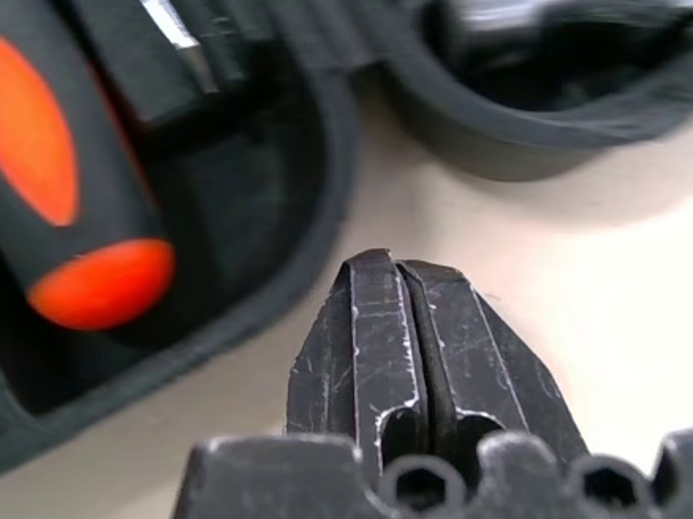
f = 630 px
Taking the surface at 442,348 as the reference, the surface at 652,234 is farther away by 5 centimetres.
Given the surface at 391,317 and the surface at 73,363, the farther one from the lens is the surface at 73,363.
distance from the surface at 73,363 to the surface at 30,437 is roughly 2 centimetres
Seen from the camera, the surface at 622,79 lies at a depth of 11 centimetres.
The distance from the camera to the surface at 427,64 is 10 centimetres.
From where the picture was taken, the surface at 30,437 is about 9 centimetres away.
